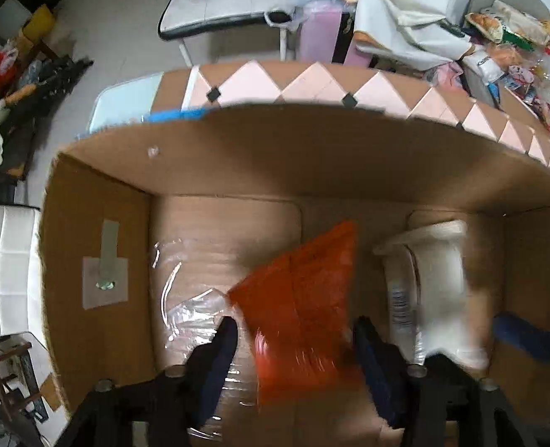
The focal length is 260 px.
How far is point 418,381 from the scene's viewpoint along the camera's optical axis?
0.188ft

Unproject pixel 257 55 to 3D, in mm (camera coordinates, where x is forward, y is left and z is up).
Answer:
(1005, 96, 785)

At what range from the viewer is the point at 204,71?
210 millimetres

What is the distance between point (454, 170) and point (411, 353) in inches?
4.66

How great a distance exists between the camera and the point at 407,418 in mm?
48

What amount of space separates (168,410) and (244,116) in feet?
0.308

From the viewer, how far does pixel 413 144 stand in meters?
0.092

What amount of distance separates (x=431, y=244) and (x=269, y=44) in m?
1.242

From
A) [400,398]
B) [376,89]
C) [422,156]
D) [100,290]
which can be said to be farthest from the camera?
[376,89]

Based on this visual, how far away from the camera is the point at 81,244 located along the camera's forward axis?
0.371 feet

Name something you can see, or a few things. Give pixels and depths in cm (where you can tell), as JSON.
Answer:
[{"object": "orange snack bag", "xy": [304, 300]}, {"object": "cardboard box", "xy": [96, 229], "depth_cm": 12.6}]

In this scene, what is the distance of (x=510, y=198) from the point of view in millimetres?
129

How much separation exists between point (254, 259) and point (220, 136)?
10.3 cm

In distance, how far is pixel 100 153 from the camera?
0.100 meters

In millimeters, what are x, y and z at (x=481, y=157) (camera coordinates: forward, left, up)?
(87, -93, 35)

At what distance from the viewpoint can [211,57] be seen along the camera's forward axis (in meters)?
1.015

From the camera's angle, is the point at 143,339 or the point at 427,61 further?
the point at 427,61

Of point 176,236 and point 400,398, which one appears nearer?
point 400,398
